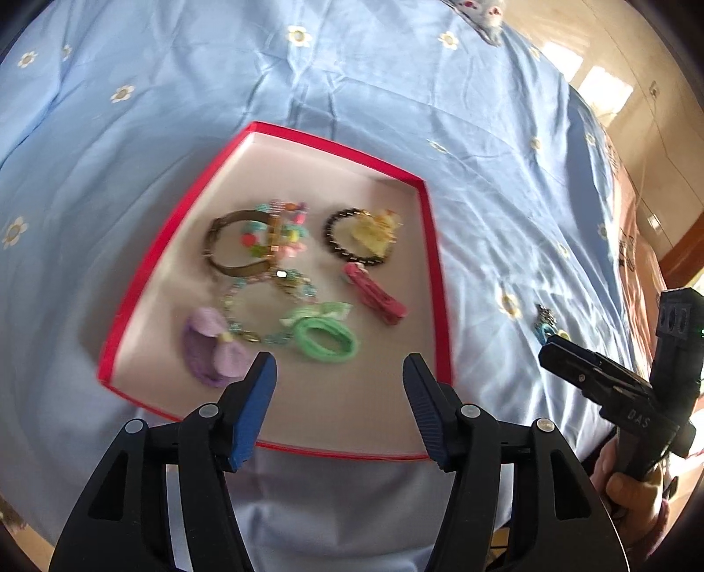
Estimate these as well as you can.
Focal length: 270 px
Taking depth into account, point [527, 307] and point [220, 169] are 365 mm apart.
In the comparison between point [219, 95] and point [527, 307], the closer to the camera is point [527, 307].
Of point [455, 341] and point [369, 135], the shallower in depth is point [455, 341].
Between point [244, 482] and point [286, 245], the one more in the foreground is point [244, 482].
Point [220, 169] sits 209 mm from the camera.
